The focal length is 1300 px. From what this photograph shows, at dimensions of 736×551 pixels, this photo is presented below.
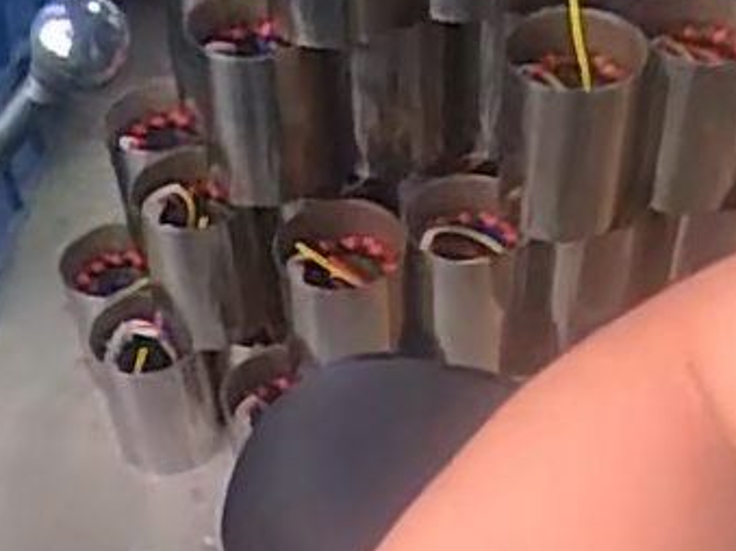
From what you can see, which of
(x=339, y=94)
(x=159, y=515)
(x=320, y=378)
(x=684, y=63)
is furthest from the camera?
(x=159, y=515)

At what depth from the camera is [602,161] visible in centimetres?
87.9

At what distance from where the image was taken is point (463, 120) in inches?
39.48

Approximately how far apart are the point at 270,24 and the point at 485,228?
0.218m

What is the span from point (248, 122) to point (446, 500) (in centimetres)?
52.0

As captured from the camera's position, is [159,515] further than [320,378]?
Yes

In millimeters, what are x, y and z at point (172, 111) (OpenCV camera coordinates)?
(-162, -136, 1075)

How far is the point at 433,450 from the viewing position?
1.784 feet

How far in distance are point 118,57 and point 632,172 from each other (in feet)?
1.939

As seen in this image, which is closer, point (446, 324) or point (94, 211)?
point (446, 324)

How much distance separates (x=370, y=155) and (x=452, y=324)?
148 mm

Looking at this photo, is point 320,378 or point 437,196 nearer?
point 320,378

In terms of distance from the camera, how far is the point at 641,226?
94.9 cm

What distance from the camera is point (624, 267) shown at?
0.978 metres

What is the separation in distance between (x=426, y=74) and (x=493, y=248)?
5.43 inches

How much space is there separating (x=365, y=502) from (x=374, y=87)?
1.535 ft

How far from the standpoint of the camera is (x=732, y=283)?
0.440 m

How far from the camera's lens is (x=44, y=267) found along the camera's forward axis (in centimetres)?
127.5

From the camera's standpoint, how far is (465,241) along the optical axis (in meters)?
0.981

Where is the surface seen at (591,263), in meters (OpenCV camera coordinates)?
(0.166, -0.009, 0.960)

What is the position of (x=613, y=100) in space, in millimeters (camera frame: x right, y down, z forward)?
(159, -113, 842)

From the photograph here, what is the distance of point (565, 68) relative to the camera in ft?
3.019

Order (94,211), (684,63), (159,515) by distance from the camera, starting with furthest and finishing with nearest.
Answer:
(94,211), (159,515), (684,63)
